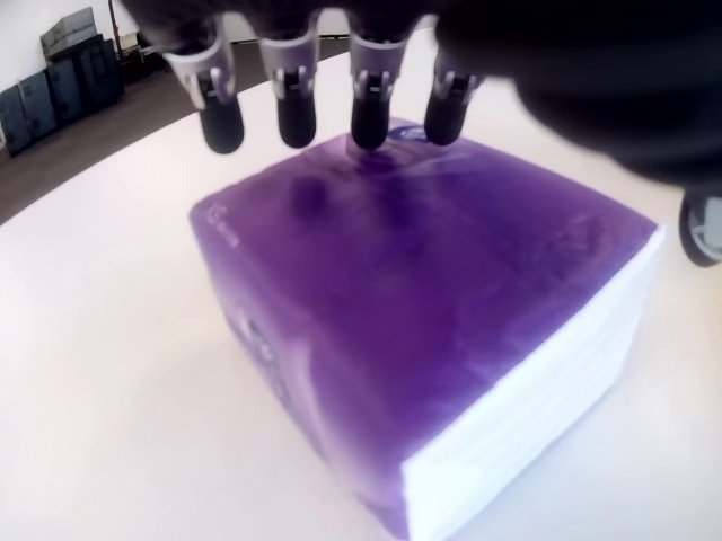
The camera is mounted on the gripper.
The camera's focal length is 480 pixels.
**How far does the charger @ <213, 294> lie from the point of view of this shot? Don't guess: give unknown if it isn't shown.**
unknown

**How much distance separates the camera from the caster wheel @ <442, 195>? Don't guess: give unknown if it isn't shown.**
unknown

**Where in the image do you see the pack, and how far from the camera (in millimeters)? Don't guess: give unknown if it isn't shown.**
<452, 326>, 94 mm

